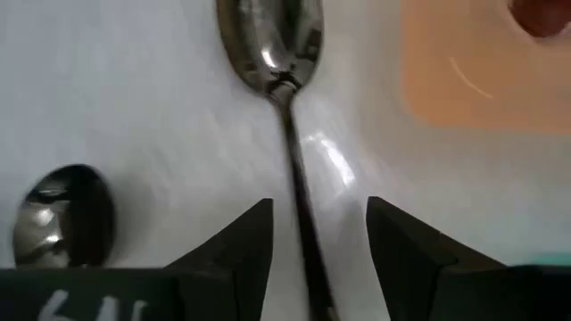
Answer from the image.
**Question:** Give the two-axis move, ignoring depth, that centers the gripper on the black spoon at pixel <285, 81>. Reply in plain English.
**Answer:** Slide 0.012 meters left and 0.045 meters up.

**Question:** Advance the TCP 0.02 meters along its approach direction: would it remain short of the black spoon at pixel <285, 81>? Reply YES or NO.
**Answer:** YES.

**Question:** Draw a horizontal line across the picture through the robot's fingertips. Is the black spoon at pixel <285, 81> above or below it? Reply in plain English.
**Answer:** The black spoon at pixel <285, 81> appears above the robot's fingertips in the picture.

